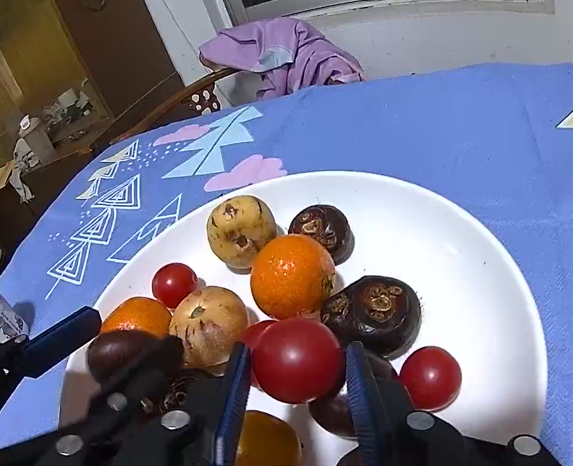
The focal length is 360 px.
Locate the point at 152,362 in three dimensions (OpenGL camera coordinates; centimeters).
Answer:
(-5.5, -5.1, -13.2)

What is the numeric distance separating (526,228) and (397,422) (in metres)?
0.184

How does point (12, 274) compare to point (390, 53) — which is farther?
point (390, 53)

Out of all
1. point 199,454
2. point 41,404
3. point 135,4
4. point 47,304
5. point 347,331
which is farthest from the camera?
point 135,4

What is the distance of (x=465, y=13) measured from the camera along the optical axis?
890 mm

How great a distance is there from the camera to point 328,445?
5.58 inches

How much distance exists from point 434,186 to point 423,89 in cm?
16.8

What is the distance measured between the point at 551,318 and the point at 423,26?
3.702 ft

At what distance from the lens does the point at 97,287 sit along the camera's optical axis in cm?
29.6

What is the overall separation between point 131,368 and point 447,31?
123.7cm

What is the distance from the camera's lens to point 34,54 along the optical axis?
92.3 centimetres

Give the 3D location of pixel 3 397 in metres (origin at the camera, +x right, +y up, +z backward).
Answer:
(-0.135, -0.073, -0.117)

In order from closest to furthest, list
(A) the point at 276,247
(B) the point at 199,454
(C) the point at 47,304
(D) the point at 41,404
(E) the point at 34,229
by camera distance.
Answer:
1. (B) the point at 199,454
2. (A) the point at 276,247
3. (D) the point at 41,404
4. (C) the point at 47,304
5. (E) the point at 34,229

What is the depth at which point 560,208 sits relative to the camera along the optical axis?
0.196m

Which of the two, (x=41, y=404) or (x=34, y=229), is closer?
(x=41, y=404)

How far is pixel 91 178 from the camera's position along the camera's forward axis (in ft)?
1.603

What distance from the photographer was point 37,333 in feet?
0.910

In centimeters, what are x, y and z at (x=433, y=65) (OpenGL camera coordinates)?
(48.3, 57.3, -105.1)

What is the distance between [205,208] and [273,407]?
0.149m

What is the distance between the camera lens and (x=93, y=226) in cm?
38.5

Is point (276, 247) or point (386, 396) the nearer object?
point (386, 396)

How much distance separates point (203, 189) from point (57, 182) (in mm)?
1003

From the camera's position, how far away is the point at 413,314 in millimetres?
157
